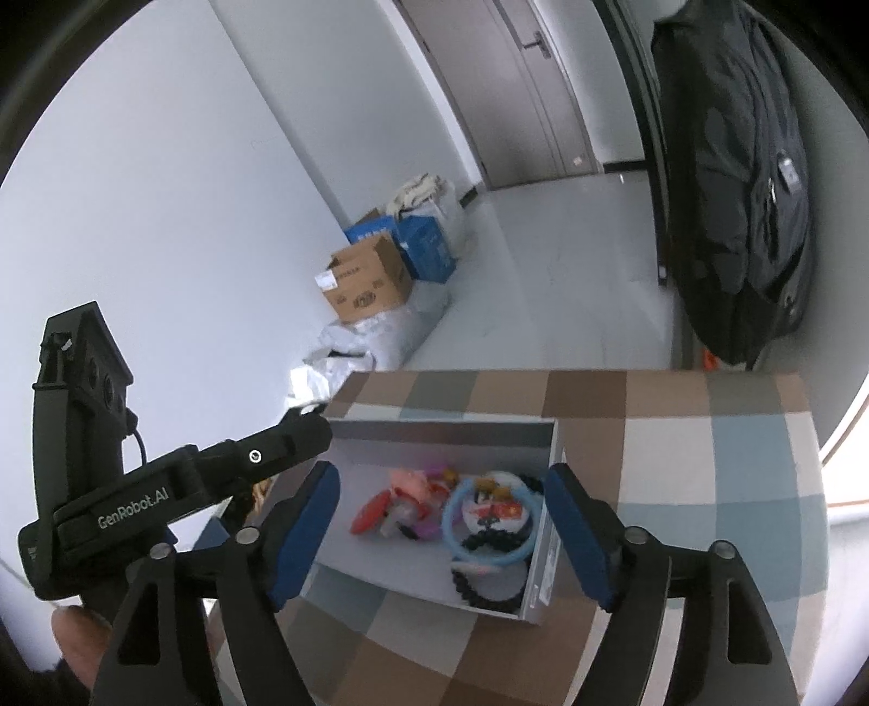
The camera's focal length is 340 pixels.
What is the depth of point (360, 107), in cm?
120.3
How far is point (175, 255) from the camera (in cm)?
68.0
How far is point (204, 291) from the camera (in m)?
0.780
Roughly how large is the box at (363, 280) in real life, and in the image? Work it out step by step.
Actual span ≈ 29.0 cm
Opposite edges: (326, 298), (403, 262)
Span in the image = √((403 − 326)² + (298 − 262)²) = 85 px
